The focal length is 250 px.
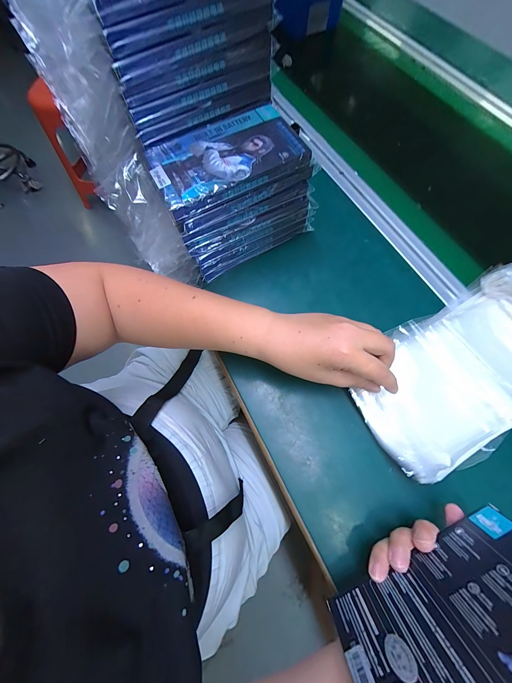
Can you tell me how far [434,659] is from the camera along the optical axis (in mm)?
160

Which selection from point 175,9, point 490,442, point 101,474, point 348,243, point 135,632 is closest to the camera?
point 135,632

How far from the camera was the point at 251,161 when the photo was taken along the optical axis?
26.5cm

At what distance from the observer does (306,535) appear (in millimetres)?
254

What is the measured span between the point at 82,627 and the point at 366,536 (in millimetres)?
236

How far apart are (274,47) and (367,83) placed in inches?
25.40

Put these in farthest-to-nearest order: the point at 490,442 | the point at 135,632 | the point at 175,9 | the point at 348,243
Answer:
the point at 348,243 > the point at 490,442 > the point at 175,9 > the point at 135,632

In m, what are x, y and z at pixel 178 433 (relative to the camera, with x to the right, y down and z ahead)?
(-0.098, 0.118, 0.320)

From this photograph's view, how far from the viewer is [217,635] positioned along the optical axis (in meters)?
0.315

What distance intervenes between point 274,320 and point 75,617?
0.232 m

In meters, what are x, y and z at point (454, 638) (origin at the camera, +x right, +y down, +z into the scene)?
(0.129, 0.194, 0.164)

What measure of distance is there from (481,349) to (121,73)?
451 millimetres

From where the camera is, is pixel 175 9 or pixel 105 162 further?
pixel 105 162

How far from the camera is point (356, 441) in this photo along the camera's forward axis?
279 millimetres

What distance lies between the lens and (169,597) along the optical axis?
153mm

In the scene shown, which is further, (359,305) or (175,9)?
(359,305)

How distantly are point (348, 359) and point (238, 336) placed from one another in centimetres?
10.2

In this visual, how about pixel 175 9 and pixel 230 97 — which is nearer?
pixel 175 9

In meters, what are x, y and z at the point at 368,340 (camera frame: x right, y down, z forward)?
(0.098, -0.001, 0.220)

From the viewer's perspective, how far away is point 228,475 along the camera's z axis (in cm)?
34.4

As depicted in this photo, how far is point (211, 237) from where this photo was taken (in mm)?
298

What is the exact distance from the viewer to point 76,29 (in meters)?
0.200

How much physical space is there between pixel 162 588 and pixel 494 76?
91.3 cm
